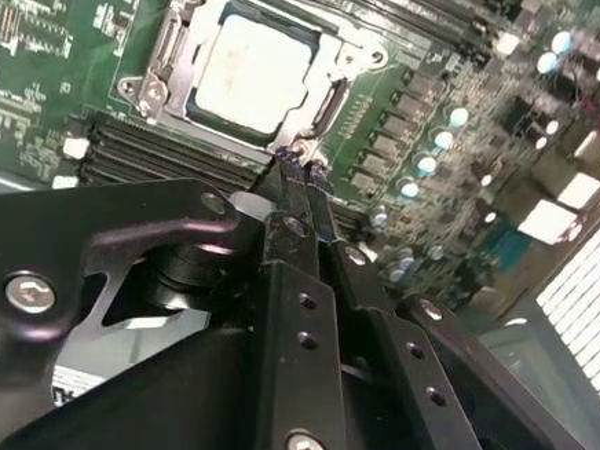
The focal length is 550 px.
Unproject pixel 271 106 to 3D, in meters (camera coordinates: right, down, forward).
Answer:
(-0.013, -0.052, 0.237)

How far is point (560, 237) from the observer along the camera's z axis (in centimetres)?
26.1

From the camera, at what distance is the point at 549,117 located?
0.824 ft

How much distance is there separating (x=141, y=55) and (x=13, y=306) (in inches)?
7.36

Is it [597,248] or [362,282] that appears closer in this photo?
[362,282]

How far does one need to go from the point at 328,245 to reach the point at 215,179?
0.145 meters

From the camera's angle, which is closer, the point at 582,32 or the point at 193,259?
the point at 193,259

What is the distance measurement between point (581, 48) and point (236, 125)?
153mm

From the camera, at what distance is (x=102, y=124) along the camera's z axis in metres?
0.237

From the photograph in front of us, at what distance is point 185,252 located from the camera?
104mm

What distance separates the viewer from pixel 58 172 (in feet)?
0.771

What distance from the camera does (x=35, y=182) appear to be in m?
0.256

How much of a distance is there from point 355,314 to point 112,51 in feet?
0.578

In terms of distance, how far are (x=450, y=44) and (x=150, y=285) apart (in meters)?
0.183

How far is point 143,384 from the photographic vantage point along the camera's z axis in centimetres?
6.8

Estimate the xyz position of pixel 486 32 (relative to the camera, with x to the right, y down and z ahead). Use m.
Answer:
(0.075, -0.078, 0.225)

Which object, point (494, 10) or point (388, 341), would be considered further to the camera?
point (494, 10)

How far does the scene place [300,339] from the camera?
8.3cm

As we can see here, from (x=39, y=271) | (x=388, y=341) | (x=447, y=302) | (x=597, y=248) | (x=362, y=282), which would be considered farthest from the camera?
(x=447, y=302)

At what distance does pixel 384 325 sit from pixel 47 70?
19.9 cm

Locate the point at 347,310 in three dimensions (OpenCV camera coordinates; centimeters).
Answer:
(0.9, 1.6, 10.7)

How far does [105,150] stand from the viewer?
0.246m

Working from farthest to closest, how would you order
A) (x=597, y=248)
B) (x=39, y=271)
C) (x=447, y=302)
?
1. (x=447, y=302)
2. (x=597, y=248)
3. (x=39, y=271)
